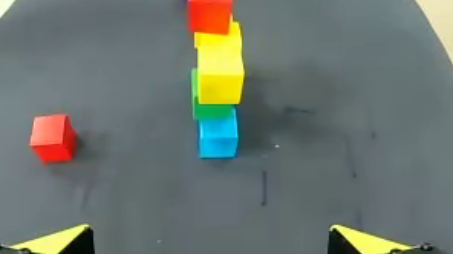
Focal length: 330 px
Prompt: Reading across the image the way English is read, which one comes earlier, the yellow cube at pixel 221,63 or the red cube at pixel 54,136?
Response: the red cube

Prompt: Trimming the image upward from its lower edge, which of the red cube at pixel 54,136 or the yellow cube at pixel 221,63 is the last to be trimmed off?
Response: the yellow cube

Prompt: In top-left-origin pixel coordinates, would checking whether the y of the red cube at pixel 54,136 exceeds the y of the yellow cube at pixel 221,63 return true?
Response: yes

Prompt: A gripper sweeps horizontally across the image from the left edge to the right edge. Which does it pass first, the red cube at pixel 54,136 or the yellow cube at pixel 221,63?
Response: the red cube

